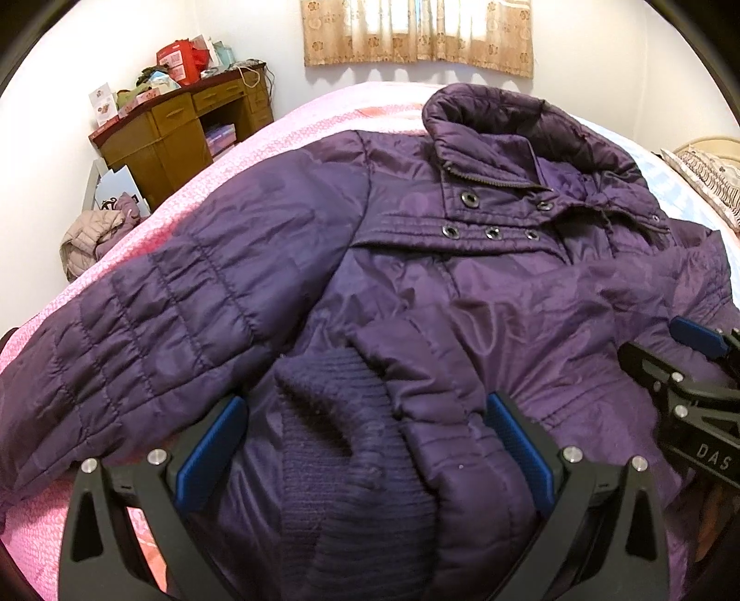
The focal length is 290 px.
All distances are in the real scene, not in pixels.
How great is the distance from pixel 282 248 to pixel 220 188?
96 mm

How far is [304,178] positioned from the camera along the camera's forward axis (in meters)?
0.169

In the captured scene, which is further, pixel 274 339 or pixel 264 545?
pixel 274 339

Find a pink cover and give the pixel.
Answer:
[278,139]

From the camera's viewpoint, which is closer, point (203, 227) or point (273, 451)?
point (273, 451)

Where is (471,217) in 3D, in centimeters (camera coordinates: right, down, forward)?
(6.6, -6.1, 15.7)

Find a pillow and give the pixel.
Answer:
[708, 171]

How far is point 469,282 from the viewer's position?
133 mm

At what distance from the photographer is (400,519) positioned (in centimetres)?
6.4

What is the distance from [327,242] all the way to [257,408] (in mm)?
84

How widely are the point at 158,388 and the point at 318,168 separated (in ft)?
0.576

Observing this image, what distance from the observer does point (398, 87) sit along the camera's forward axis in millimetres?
696

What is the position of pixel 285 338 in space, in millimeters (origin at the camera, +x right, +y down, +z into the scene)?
(-33, 9, 118)

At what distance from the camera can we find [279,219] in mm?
137

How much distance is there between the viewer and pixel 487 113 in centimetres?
19.7

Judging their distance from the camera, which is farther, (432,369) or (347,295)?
(347,295)

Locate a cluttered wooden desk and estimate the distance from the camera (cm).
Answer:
(176, 130), 92.1 cm

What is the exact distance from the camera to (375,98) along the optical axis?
532mm

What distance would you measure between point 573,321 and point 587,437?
57 millimetres

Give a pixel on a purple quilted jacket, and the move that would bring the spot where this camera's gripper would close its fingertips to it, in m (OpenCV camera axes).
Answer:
[416,287], offset (0.026, -0.049, 0.003)

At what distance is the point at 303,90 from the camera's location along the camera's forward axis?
1.511 m
